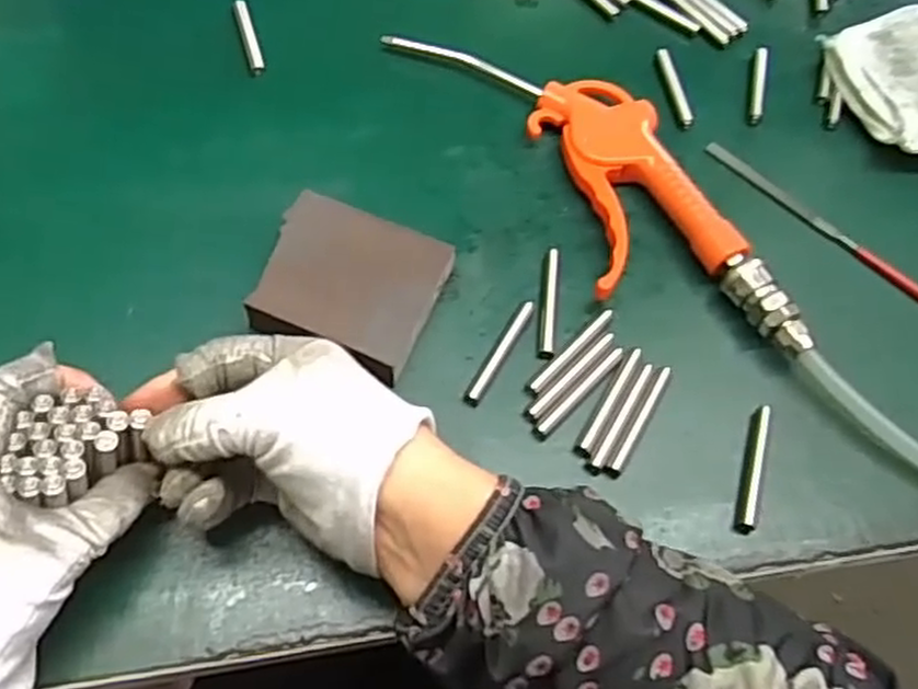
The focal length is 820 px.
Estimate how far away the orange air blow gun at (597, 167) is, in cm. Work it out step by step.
Endpoints: (383, 37), (811, 347)
True size: about 28.1 cm
Size in pixels = sqrt((811 - 383)^2 + (347 - 37)^2) = 528 px
Distance = focal length * true size / size in pixels = 820 * 28.1 / 528 = 43.6 cm
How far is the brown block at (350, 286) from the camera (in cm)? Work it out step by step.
Endpoints: (270, 254), (429, 318)
True size: about 8.1 cm
Size in pixels = sqrt((429 - 270)^2 + (318 - 254)^2) = 171 px
Distance = focal length * true size / size in pixels = 820 * 8.1 / 171 = 38.8 cm
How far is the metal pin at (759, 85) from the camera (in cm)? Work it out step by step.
Endpoints: (761, 46), (754, 124)
True size: about 4.6 cm
Size in pixels = sqrt((761 - 754)^2 + (124 - 46)^2) = 78 px
Distance = focal length * true size / size in pixels = 820 * 4.6 / 78 = 48.4 cm
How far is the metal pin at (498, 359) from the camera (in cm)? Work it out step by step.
Endpoints: (531, 301), (467, 403)
True size: about 5.7 cm
Size in pixels = sqrt((531 - 467)^2 + (403 - 301)^2) = 120 px
Distance = focal length * true size / size in pixels = 820 * 5.7 / 120 = 39.0 cm
